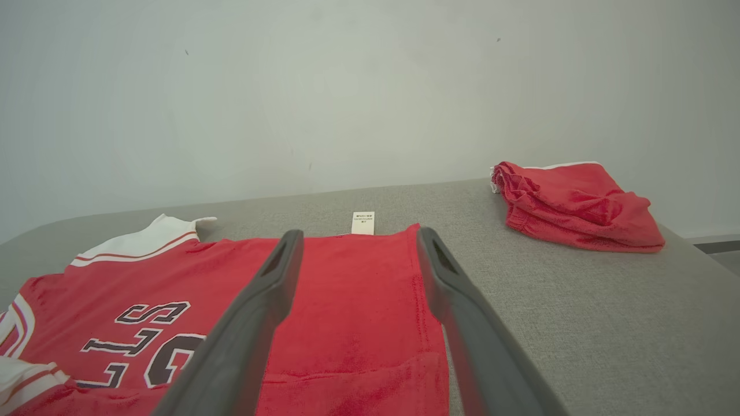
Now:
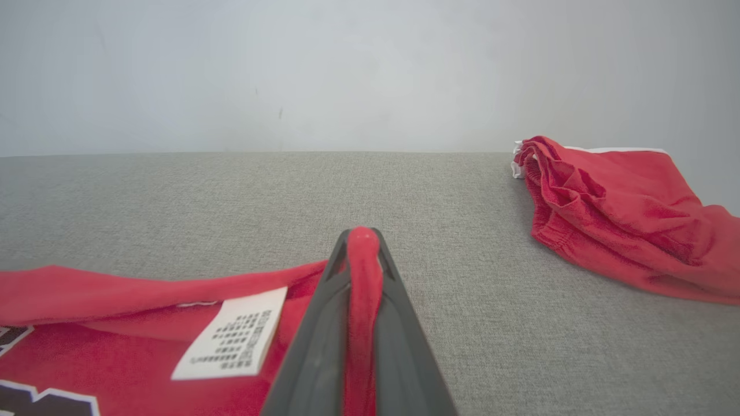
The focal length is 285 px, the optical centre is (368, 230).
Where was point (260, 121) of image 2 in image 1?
[295, 173]
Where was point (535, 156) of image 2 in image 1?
[501, 174]
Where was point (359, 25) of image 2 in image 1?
[369, 99]
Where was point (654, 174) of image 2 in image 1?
[589, 178]
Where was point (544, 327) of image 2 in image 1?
[516, 272]
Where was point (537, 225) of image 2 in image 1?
[507, 217]
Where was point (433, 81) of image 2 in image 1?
[426, 132]
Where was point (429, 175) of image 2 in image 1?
[432, 196]
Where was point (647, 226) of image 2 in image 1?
[572, 206]
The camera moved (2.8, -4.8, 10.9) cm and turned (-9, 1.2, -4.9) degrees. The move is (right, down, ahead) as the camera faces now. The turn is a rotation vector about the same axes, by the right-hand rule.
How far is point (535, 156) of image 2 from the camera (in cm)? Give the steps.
In image 1: (501, 174)
Lens distortion: small
Without the rotation = (501, 174) rotated by (9, -1.2, 4.9) degrees = (505, 138)
Disparity in x = 505 - 535 = -30 px
Pixels from centre = 505 - 368 = 137 px
Depth = (focal length * move right - pixels from centre * move ahead) / disparity = (285 * 2.8 - 137 * 10.9) / (-30) = (798 - 1493.3) / (-30) = -695.3 / (-30) = 23.2 cm
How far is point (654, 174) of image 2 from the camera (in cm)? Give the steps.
In image 1: (589, 178)
Lens distortion: too large to triangulate
Depth by eye ~ 24.3 cm
